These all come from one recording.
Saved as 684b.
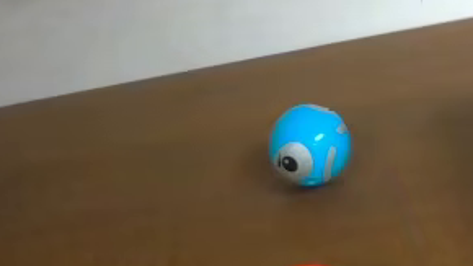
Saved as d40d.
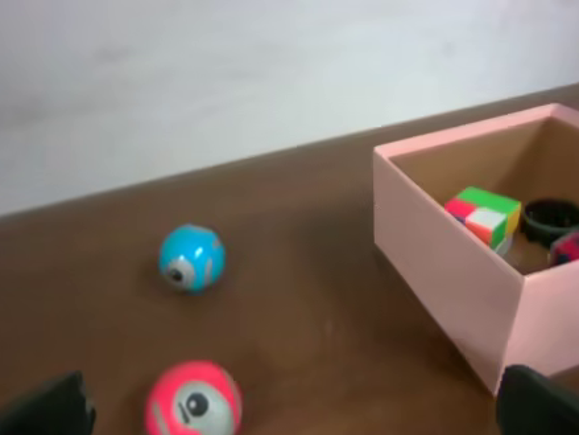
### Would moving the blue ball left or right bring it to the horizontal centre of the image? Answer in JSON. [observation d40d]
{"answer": "right"}

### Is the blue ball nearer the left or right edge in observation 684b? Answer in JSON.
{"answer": "right"}

